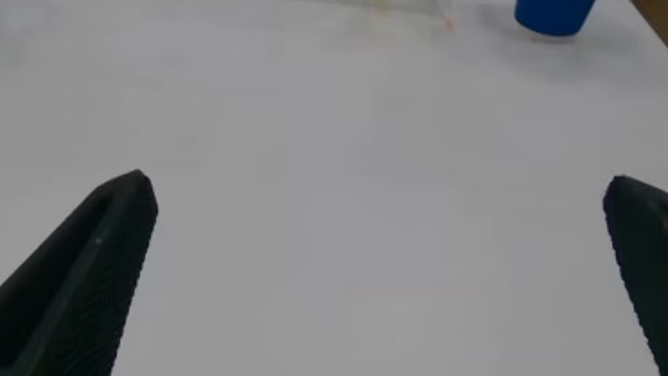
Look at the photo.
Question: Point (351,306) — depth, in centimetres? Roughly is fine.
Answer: around 27 cm

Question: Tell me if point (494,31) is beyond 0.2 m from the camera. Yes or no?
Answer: yes

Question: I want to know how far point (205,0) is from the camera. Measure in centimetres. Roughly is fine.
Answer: around 51 cm

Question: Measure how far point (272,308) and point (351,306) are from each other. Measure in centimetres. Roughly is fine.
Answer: around 4 cm

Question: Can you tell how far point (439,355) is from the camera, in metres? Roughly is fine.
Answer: around 0.26 m

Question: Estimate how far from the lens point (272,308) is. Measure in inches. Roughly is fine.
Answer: around 11 in

